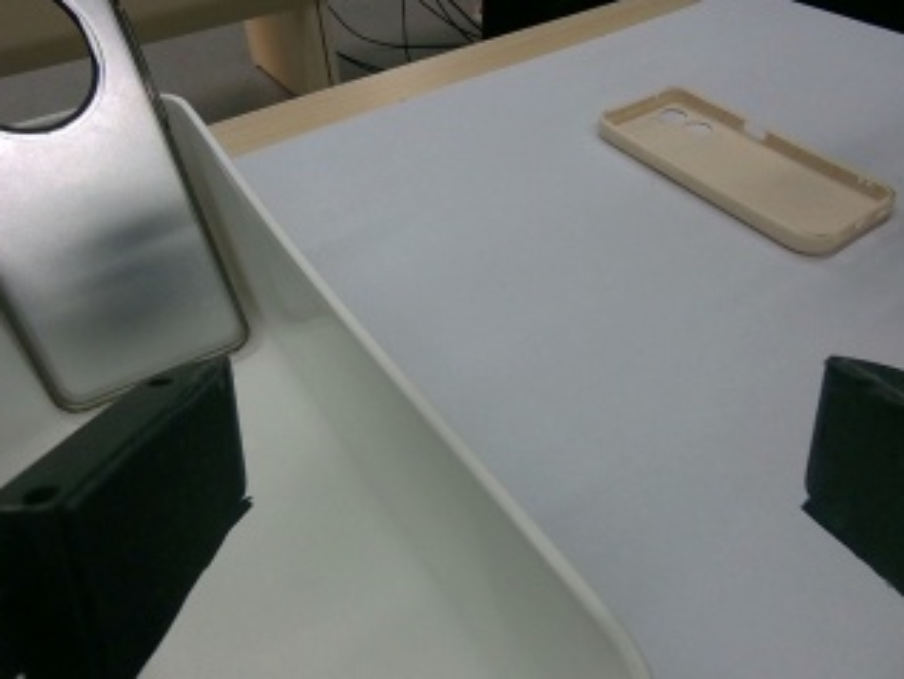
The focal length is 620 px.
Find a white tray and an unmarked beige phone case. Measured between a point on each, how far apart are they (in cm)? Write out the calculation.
White tray: pixel (386, 572), depth ≈ 20.5 cm
Unmarked beige phone case: pixel (814, 203), depth ≈ 35.0 cm
Difference across the image ≈ 27.0 cm
Depth difference = 35.0 - 20.5 = 14.5 cm
Straight-line distance = √(difference across the image² + depth difference²) = √(27.0² + 14.5²) = 30.6 cm
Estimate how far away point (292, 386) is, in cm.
25.8
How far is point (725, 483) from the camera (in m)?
0.226
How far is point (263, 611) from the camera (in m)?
0.196
